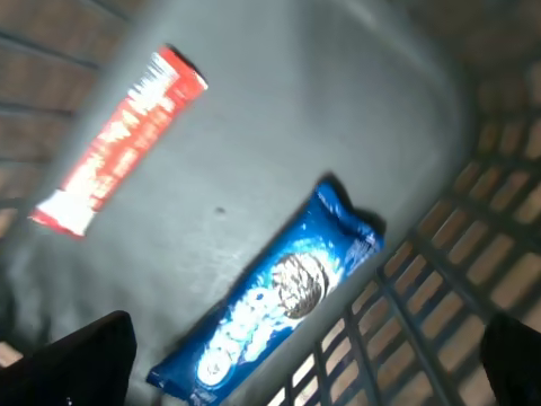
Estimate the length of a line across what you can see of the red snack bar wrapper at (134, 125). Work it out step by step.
Physical size: about 15.7 cm
Edge pixels: (50, 227), (186, 63)
Apparent size = sqrt((186 - 50)^2 + (227 - 63)^2) = 213 px
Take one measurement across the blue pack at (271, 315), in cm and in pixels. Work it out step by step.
Physical size: about 5.2 cm
Edge pixels: (240, 284), (290, 334)
Apparent size = sqrt((290 - 240)^2 + (334 - 284)^2) = 71 px
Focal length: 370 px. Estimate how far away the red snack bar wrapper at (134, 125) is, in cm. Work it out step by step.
Distance = focal length * physical size / apparent size = 370 * 15.7 / 213 = 27.3 cm
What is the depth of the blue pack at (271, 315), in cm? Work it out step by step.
Distance = focal length * physical size / apparent size = 370 * 5.2 / 71 = 27.1 cm
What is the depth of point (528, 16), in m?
0.16
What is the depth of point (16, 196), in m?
0.25
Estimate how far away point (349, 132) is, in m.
0.25
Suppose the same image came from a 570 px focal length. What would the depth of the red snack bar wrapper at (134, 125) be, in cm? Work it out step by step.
Distance = focal length * physical size / apparent size = 570 * 15.7 / 213 = 42.0 cm
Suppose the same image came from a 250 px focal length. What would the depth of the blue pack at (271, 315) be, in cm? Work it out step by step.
Distance = focal length * physical size / apparent size = 250 * 5.2 / 71 = 18.3 cm
